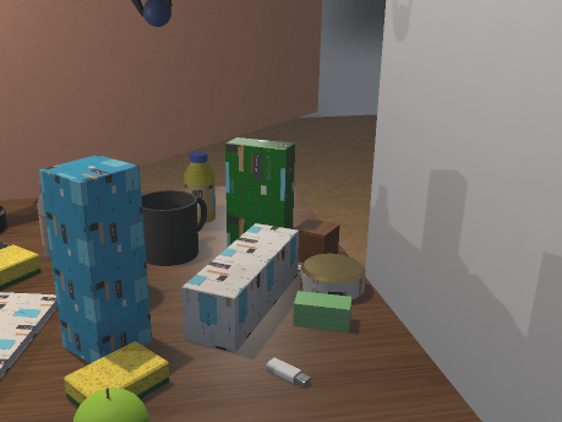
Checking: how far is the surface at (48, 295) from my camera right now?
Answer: around 28.9 inches
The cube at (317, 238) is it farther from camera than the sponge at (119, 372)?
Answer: yep
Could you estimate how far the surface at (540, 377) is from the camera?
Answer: around 30.4 inches
